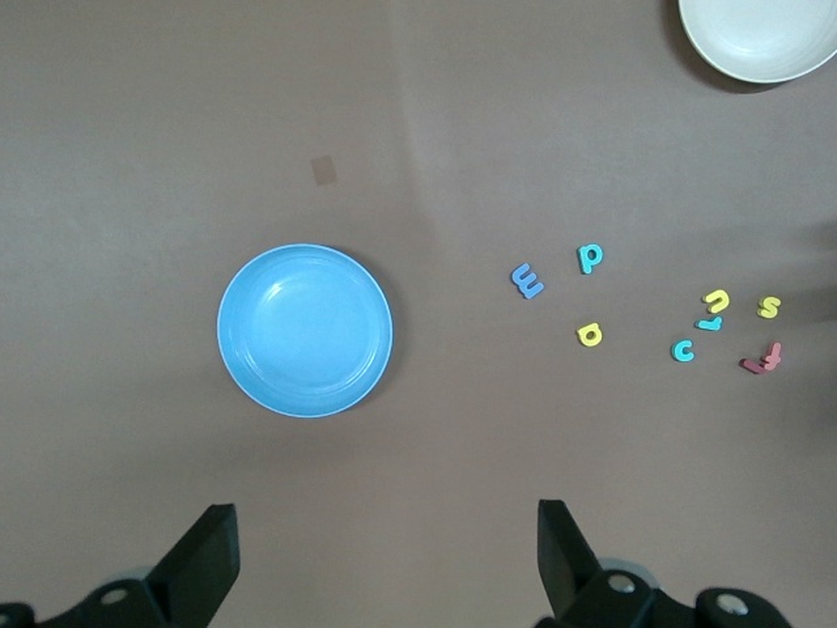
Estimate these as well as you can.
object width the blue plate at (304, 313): 197mm
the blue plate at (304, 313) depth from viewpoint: 587mm
